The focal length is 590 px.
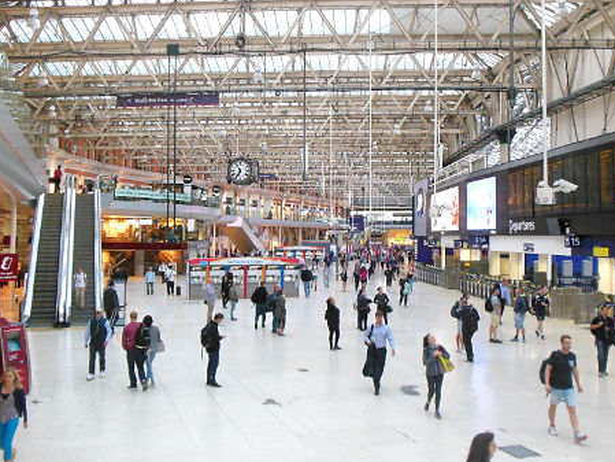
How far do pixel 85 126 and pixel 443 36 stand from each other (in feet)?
85.3

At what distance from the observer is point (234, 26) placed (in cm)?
2890

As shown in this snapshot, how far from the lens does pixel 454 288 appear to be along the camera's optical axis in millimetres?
28251

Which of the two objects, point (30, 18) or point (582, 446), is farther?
point (30, 18)

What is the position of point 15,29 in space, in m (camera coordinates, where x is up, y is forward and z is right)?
(9.70, 28.96, -14.05)

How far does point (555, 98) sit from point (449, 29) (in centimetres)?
551

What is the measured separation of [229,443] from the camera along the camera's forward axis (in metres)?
6.77

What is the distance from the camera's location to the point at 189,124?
39021 millimetres

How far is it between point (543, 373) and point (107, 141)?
1694 inches

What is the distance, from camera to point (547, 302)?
15.6m

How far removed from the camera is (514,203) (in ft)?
66.3

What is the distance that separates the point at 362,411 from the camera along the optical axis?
8.02 meters

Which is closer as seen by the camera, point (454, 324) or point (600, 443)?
point (600, 443)

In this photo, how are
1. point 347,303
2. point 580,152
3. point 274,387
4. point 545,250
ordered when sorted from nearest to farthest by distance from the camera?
point 274,387
point 580,152
point 545,250
point 347,303

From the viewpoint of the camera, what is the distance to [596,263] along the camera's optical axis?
26.8 metres

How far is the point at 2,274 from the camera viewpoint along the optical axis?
9809 mm

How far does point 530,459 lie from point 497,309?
295 inches

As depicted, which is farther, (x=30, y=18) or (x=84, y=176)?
(x=84, y=176)

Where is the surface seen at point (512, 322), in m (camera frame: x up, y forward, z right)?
(-2.68, 17.03, 6.00)

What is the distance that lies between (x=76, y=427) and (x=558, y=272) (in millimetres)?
23217

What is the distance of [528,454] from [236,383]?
4.90 m

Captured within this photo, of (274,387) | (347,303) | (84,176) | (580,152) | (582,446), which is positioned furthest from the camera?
(84,176)

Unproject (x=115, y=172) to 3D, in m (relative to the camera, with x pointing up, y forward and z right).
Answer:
(4.85, 49.18, -15.79)
